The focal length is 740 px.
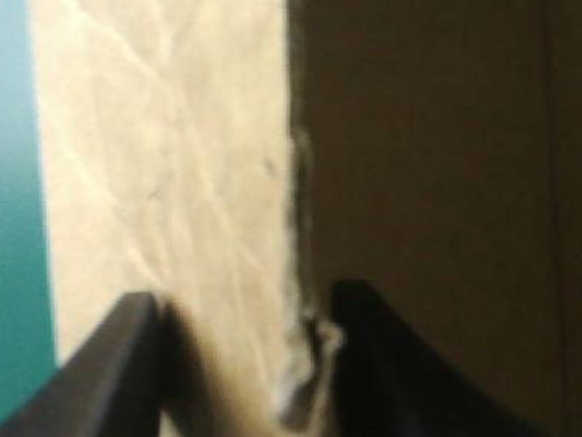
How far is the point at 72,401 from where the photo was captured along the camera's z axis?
3.32 inches

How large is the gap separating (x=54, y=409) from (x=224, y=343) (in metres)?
0.023

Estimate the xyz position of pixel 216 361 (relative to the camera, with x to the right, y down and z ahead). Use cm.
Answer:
(-1.0, 1.8, 9.8)

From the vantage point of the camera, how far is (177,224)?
0.332ft

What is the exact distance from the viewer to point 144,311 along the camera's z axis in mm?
106

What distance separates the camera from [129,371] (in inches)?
3.66

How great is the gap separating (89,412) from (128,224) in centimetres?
3.8

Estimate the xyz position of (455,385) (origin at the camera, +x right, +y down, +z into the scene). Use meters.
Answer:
(0.018, 0.018, 0.088)

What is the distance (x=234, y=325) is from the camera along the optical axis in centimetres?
9.3

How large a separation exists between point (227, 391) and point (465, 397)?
0.097 feet

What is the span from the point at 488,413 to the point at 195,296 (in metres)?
0.039

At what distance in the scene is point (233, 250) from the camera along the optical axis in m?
0.091

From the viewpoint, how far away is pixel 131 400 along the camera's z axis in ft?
0.304

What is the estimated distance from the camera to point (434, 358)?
0.309 feet

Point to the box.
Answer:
[156,89]
